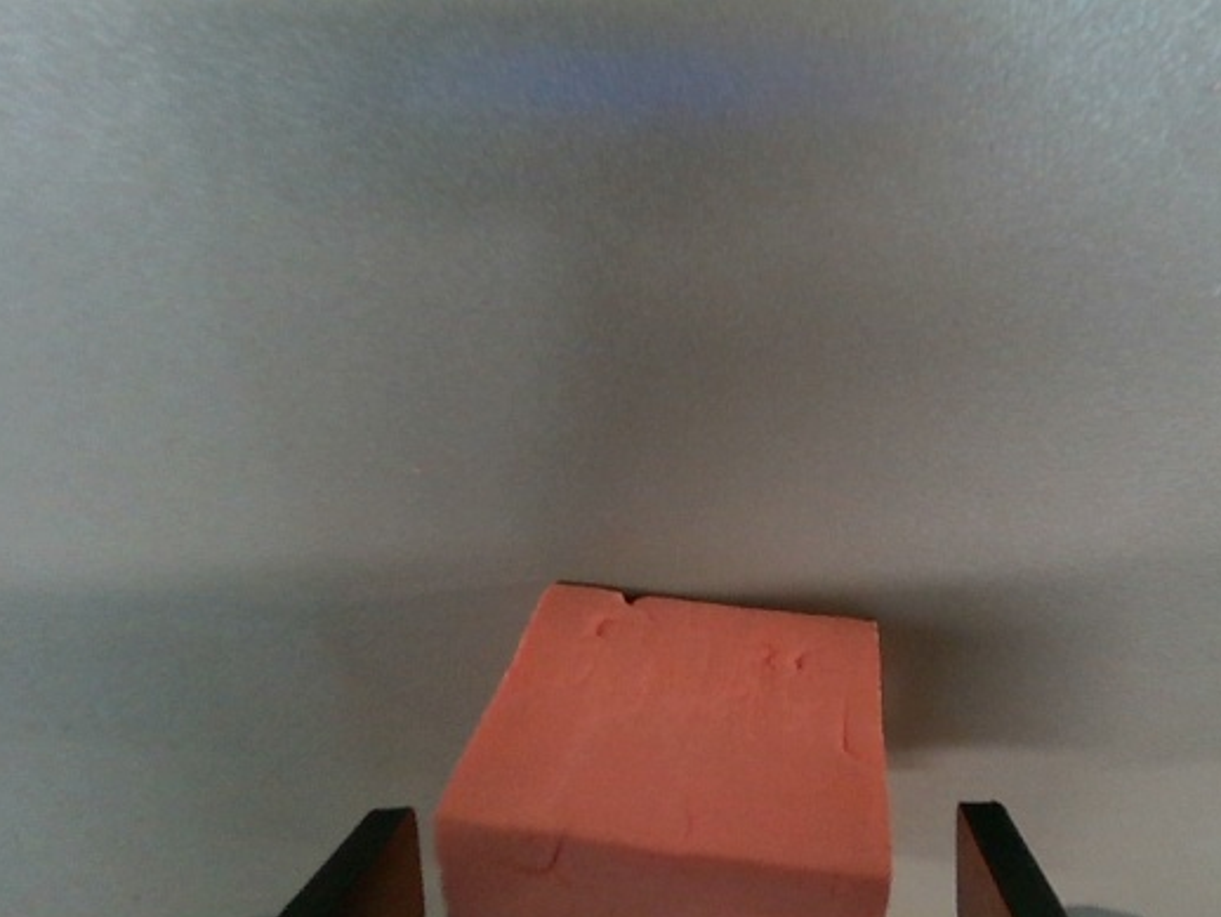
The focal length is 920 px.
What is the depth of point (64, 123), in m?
0.136
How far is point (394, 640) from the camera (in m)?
0.171
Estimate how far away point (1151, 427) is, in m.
0.139
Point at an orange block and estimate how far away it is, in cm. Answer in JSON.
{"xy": [663, 835], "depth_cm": 11.7}
